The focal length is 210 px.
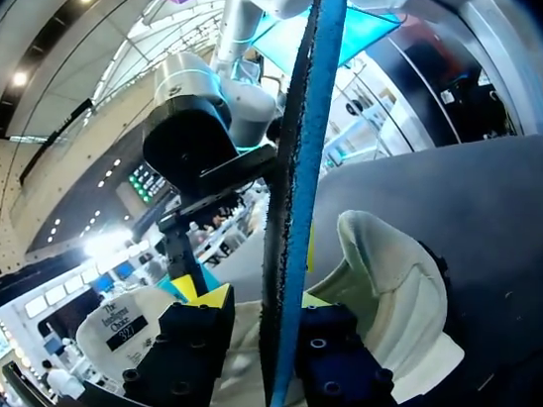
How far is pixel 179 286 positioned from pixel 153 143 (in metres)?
0.11

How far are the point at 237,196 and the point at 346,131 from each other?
2.26 m

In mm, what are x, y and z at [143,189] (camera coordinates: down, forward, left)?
(-447, 5670, 3992)

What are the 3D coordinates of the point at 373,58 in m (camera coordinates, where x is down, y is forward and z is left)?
(-1.177, 1.265, -0.851)

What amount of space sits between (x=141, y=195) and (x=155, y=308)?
6.79 m

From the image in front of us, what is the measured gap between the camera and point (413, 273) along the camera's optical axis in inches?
3.06

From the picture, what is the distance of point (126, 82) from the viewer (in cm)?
387.0

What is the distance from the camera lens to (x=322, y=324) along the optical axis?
69mm

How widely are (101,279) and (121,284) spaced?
628 mm

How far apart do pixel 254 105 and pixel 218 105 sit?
0.10 meters

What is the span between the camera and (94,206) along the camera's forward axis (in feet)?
15.74

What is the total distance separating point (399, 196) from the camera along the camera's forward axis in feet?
1.01

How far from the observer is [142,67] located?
12.960ft

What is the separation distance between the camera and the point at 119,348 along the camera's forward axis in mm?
83

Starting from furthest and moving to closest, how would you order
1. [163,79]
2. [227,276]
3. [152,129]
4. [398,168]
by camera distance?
[227,276], [398,168], [163,79], [152,129]

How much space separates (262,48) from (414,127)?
55.76 inches

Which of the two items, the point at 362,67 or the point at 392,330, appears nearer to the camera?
the point at 392,330

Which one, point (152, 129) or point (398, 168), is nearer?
point (152, 129)

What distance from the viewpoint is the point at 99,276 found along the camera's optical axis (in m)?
4.09

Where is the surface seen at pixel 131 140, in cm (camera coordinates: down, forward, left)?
(-187.7, 491.6, 404.9)

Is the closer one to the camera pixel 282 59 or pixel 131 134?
pixel 282 59

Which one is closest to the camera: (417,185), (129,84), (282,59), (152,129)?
(152,129)

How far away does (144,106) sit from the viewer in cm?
451.6
